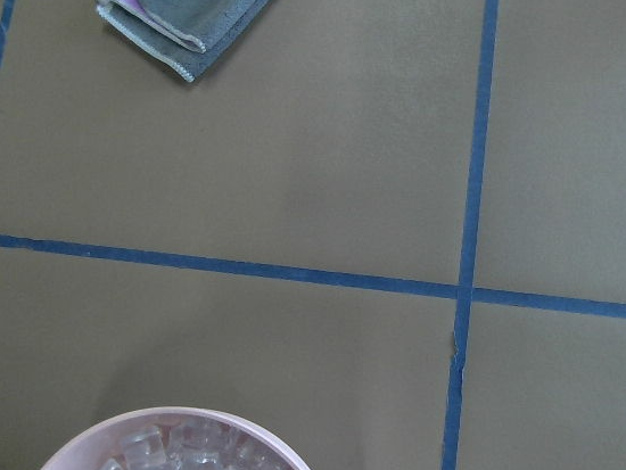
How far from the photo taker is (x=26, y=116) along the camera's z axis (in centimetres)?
44.4

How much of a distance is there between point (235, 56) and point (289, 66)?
0.150 feet

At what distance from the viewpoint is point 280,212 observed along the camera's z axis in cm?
40.4

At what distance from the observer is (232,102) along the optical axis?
421 millimetres

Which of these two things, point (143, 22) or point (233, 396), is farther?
point (143, 22)

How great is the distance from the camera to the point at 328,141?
1.334ft

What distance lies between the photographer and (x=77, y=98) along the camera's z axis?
44.0 centimetres

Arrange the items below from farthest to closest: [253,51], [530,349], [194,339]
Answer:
[253,51] → [194,339] → [530,349]

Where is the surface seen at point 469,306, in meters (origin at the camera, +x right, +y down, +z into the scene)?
(0.113, 0.052, 0.375)

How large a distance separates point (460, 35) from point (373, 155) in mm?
115

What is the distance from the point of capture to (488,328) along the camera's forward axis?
371mm

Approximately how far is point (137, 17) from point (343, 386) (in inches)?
13.20

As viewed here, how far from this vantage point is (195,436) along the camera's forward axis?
0.34 meters

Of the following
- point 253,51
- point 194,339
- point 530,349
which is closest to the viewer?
point 530,349

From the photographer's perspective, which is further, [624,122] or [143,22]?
[143,22]

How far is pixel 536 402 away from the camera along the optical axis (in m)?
0.36

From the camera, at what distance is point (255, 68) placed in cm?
42.3

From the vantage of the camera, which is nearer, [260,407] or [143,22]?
[260,407]

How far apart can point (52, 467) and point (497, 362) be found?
0.29m

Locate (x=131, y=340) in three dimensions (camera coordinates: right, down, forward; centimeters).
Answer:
(-13.8, 8.1, 40.4)

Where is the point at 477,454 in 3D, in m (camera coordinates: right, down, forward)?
(0.114, 0.152, 0.360)

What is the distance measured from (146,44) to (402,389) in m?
0.33

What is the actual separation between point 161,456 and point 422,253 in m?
0.23
